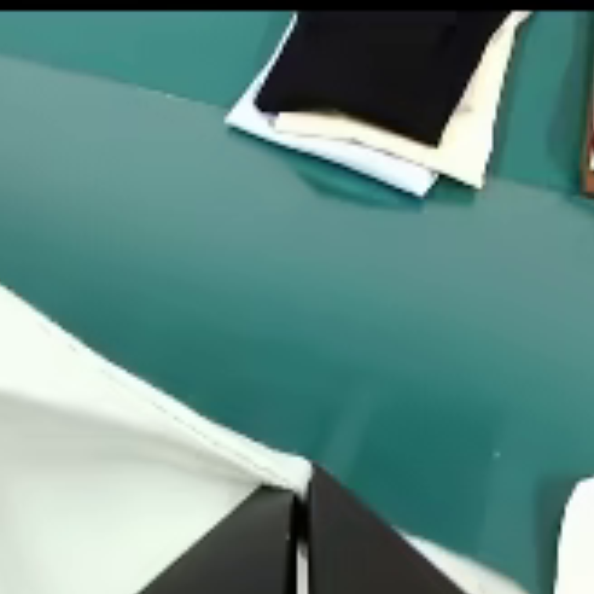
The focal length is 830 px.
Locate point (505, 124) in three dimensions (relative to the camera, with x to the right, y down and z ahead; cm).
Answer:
(18.7, -15.4, 77.1)

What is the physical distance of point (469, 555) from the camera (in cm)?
58.3

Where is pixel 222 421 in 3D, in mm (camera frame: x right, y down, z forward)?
(-56, 94, 619)

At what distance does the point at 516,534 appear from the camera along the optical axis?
59.2cm

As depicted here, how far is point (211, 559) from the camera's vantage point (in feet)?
0.39

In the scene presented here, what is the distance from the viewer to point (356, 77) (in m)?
0.73

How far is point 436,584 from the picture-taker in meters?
0.11

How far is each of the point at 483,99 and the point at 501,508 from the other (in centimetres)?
35.7

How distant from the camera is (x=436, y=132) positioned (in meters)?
0.71

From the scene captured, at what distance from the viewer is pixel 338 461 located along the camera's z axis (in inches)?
24.06

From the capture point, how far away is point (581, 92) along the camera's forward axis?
793 millimetres

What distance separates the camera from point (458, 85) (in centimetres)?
73.1

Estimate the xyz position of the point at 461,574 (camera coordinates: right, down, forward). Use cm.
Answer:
(11.6, 19.5, 57.7)
